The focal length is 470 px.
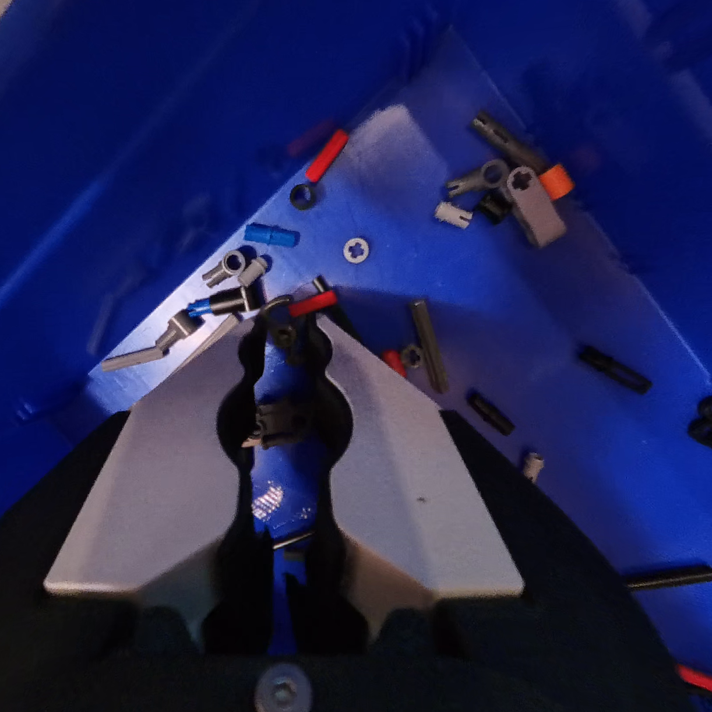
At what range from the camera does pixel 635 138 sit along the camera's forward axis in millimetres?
113

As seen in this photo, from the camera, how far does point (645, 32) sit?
0.09 meters

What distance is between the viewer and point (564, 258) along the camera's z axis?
150 mm

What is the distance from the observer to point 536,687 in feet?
0.18

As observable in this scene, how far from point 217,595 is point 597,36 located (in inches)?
4.87

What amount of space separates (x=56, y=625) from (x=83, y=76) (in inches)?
2.70

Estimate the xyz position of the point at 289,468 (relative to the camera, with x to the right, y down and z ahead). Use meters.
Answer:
(-0.026, 0.041, 0.165)

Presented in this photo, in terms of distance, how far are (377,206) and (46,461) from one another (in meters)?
0.14

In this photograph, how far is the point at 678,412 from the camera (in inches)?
6.35

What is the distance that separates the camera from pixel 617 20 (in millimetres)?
96

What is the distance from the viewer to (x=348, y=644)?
16.8cm

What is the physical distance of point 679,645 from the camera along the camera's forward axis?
0.592 ft

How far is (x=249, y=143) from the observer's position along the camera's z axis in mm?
103

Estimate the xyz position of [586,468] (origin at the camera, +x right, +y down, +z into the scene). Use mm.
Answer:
(72, 37, 166)

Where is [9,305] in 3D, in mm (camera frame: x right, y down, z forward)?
(-67, -10, 81)
